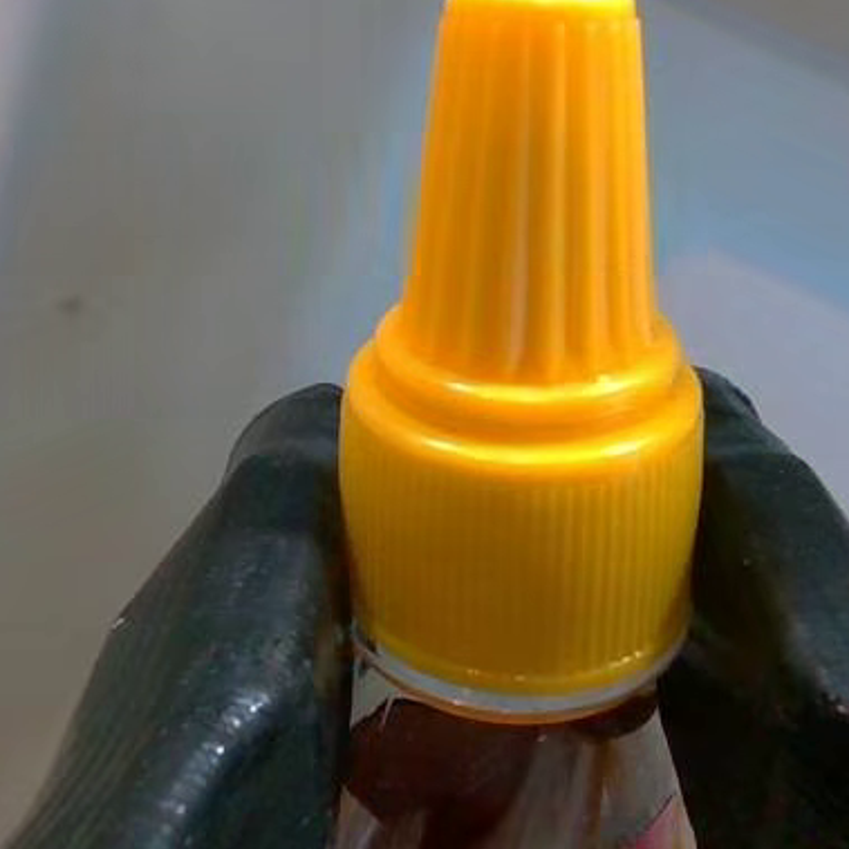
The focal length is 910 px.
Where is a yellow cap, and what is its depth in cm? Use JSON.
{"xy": [523, 406], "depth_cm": 5.9}
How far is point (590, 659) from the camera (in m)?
0.064
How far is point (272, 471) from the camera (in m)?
0.072
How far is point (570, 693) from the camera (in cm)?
6.5
